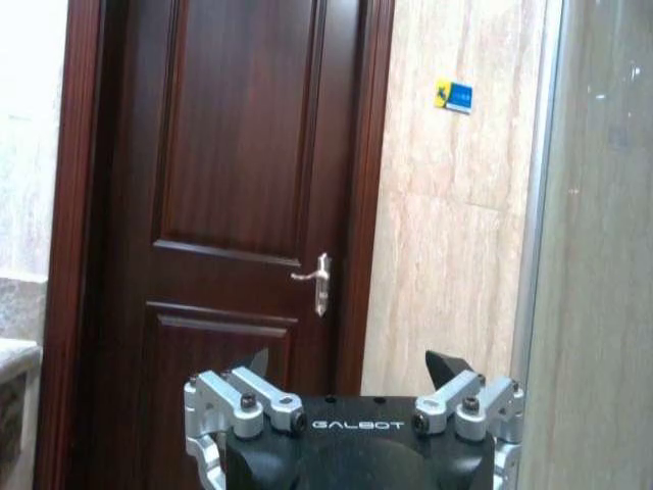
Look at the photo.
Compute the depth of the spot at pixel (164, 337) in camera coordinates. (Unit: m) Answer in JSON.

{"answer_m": 0.935}

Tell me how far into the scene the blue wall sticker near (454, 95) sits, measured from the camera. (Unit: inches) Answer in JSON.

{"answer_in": 39.9}

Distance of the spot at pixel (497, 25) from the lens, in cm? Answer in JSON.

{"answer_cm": 103.8}

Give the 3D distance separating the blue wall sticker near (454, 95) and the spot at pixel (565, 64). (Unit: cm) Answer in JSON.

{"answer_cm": 37.4}

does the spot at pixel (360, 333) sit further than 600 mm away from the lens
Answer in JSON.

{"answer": true}

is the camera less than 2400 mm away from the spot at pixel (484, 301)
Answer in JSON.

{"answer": true}

